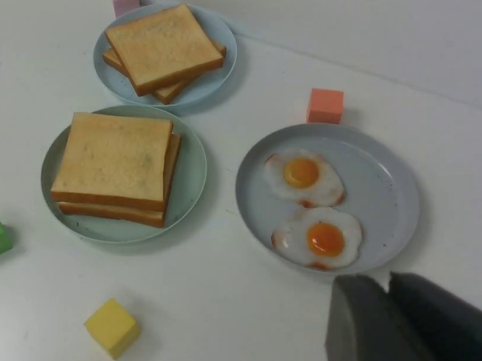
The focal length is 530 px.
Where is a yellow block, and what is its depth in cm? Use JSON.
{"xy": [112, 325], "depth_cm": 48.5}
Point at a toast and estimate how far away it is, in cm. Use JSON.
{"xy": [161, 45], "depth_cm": 67.9}
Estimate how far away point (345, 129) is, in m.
0.605
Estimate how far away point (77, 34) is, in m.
0.755
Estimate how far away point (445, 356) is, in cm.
8.5
